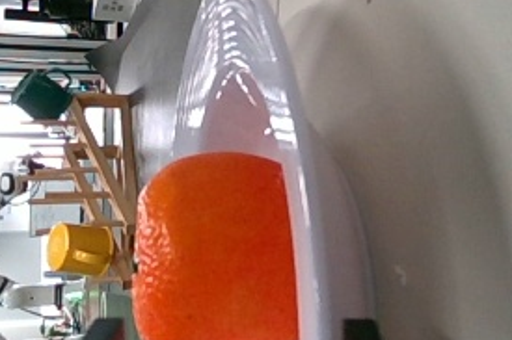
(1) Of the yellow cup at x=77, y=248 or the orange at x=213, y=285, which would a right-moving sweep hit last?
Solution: the orange
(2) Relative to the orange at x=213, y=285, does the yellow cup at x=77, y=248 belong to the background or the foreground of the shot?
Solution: the background
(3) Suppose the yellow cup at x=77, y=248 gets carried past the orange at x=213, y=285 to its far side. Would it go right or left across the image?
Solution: right
